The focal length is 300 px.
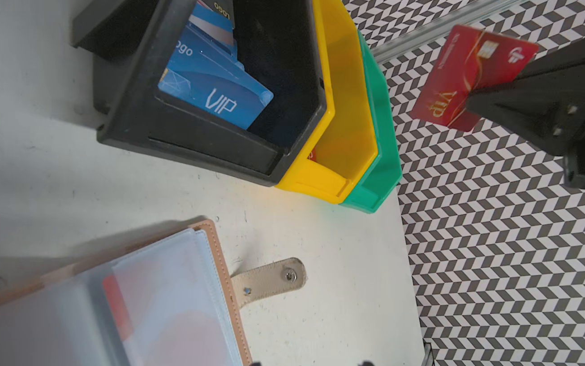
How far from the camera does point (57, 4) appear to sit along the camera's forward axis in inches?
5.85

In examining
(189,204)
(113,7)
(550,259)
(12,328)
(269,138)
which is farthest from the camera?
(550,259)

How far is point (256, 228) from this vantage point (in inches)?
9.72

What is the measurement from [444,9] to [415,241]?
1.785 feet

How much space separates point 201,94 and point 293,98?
0.070 meters

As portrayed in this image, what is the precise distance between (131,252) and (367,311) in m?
0.371

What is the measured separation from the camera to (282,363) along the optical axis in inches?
9.43

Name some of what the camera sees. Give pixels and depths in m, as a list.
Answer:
- red card [461,73]: 0.223 m

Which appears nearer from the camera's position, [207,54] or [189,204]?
[207,54]

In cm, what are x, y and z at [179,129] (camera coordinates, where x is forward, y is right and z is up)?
(14.9, -5.5, 2.4)

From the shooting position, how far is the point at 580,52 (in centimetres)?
19.5

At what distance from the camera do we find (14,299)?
111mm

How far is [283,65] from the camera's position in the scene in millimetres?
228

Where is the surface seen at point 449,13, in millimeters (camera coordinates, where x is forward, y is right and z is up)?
(762, 390, 393)

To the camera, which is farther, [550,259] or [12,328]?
[550,259]

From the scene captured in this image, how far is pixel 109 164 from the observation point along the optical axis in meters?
0.153

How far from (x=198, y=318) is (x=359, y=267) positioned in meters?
0.314

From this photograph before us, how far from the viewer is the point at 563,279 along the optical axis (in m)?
0.633
